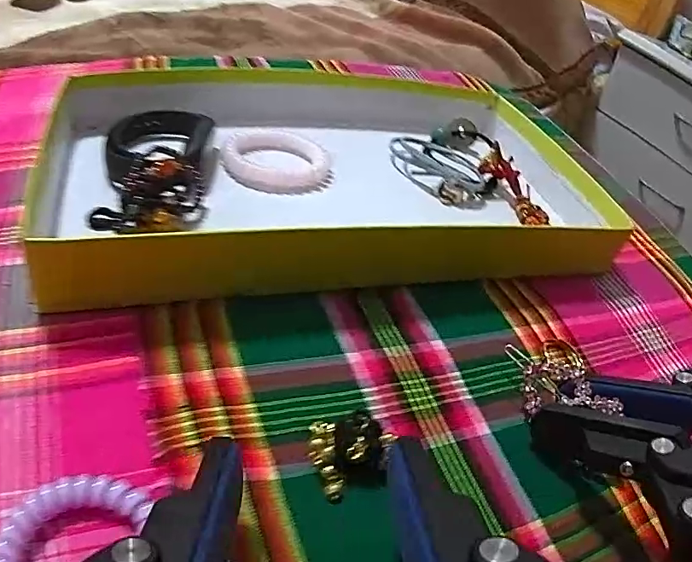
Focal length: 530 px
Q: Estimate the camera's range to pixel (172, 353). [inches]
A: Approximately 6.6 in.
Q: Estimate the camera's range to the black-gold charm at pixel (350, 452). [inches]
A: Approximately 5.7 in.
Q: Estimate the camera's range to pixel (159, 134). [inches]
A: Approximately 10.2 in.
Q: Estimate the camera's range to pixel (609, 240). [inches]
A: Approximately 9.7 in.
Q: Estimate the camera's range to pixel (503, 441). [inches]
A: Approximately 6.7 in.
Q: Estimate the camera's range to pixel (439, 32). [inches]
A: Approximately 31.6 in.
